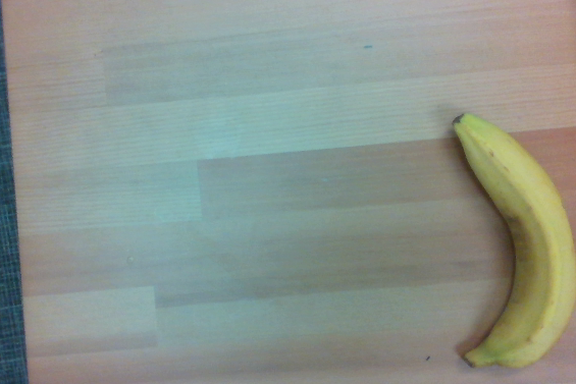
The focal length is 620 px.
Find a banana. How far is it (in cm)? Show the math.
Location: (524, 244)
Endpoints: (512, 138), (521, 366)
Size in pixels = sqrt((521 - 512)^2 + (366 - 138)^2) = 228 px
Physical size: about 14.4 cm
Distance from the camera = focal length * physical size / size in pixels = 620 * 14.4 / 228 = 39.2 cm
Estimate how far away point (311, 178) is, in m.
0.426
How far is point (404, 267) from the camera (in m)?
0.421
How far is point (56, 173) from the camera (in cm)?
43.5
